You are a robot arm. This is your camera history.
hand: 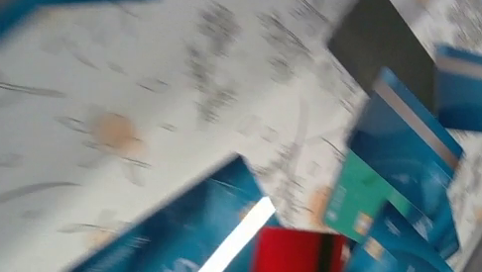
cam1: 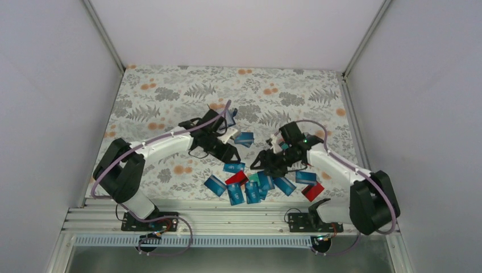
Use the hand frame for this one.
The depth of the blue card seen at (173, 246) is 0.179 m.
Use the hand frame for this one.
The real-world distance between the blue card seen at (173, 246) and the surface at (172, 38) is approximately 0.086 m.
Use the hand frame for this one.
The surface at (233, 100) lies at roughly 0.194 m from the camera.
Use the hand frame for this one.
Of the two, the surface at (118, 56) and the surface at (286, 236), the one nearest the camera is the surface at (118, 56).
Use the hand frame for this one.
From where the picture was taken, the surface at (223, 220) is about 0.189 m away.
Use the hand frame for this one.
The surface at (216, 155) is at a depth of 0.189 m.
